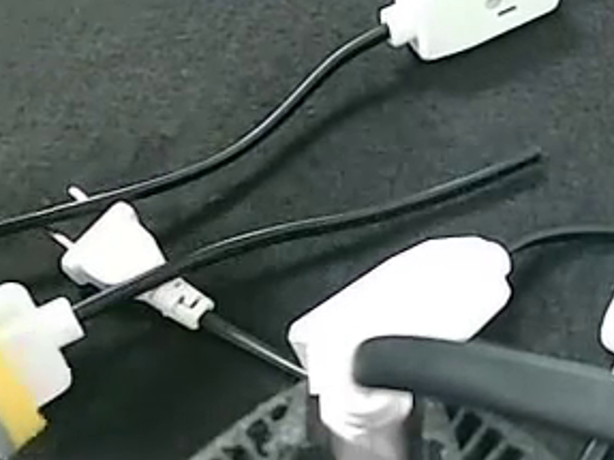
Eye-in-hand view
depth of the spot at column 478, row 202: 10.6 in
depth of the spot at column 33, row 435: 9.2 in
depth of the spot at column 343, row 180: 11.0 in
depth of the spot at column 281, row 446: 4.8 in
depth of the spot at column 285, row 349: 10.0 in
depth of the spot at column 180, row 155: 11.6 in
